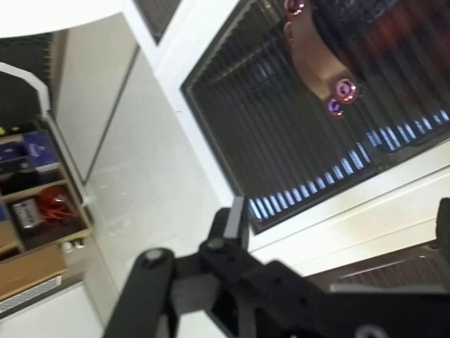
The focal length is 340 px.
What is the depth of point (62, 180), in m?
2.035
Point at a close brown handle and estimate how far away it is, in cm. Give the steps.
Pixel: (325, 74)
Endpoints: (296, 68), (328, 49)
Span in the image = √((328 − 296)² + (68 − 49)²) = 37 px
True span ≈ 3.0 cm
Depth = focal length × true span / span in the image = 340 × 3.0 / 37 = 27.6 cm
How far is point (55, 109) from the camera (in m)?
1.964
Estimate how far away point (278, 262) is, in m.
0.100
